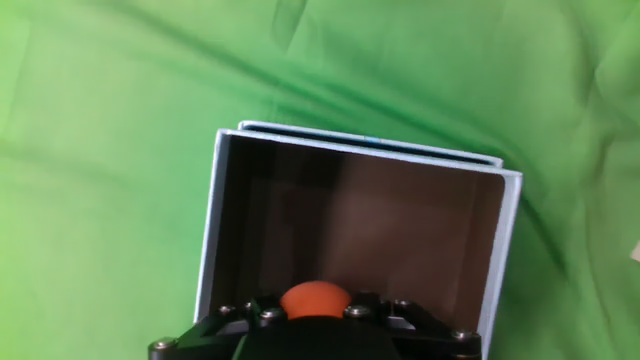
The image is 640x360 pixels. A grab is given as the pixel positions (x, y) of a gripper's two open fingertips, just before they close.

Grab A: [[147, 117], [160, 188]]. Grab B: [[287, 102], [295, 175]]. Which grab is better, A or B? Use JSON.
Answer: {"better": "B", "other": "misses"}

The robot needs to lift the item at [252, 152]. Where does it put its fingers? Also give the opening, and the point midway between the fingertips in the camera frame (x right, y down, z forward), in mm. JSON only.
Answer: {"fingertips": [[198, 174], [266, 192]], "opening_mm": 41, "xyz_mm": [-52, 4, 256]}

